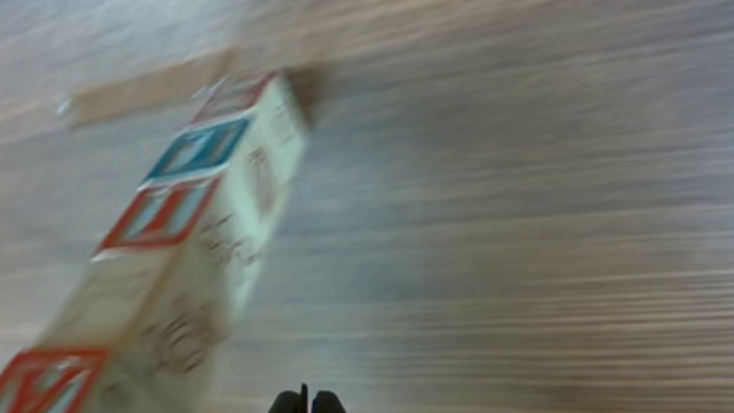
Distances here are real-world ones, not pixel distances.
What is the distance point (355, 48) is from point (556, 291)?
0.453ft

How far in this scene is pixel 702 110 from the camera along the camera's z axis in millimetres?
176

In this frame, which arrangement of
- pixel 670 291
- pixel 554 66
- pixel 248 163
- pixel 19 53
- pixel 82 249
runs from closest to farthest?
1. pixel 248 163
2. pixel 554 66
3. pixel 19 53
4. pixel 670 291
5. pixel 82 249

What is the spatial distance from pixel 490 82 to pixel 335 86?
53 millimetres

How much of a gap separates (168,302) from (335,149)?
10.9 cm

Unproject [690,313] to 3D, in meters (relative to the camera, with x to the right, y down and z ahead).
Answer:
(0.136, 0.046, 0.233)

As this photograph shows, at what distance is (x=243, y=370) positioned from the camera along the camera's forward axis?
323 millimetres

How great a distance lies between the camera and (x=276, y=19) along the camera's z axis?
0.571ft

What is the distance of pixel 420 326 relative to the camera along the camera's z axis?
0.872ft

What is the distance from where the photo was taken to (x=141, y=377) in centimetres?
9.8

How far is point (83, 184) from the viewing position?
237 millimetres

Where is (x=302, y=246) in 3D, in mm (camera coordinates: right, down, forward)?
(-31, 19, 242)

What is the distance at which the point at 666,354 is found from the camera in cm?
25.1

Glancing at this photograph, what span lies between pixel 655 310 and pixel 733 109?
0.096m

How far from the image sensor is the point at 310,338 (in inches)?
11.35

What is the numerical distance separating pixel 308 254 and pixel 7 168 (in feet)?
0.512

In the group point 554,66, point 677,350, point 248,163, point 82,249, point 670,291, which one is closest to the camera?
point 248,163

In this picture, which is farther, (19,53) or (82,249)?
(82,249)

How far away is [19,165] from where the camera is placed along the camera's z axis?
9.26 inches

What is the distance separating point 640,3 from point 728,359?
0.576ft

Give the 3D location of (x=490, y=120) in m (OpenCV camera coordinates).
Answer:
(0.042, -0.030, 0.188)

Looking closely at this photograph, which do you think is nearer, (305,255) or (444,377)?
(305,255)

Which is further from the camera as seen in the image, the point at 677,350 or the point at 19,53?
the point at 677,350
